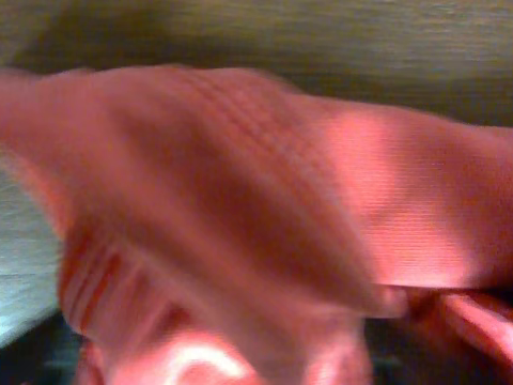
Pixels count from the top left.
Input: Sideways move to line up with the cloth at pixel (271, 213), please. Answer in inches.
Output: 0.5 right
